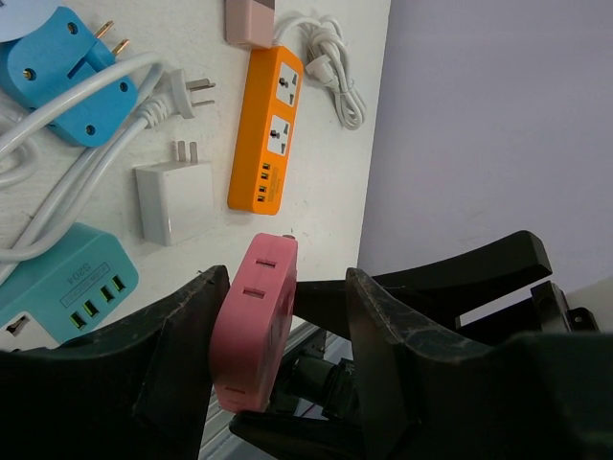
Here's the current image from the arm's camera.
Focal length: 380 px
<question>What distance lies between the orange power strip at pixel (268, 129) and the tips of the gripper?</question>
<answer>0.233 metres.</answer>
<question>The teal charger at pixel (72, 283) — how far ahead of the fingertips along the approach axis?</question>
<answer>0.031 metres.</answer>
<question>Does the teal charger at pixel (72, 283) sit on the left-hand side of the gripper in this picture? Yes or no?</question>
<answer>Yes.</answer>
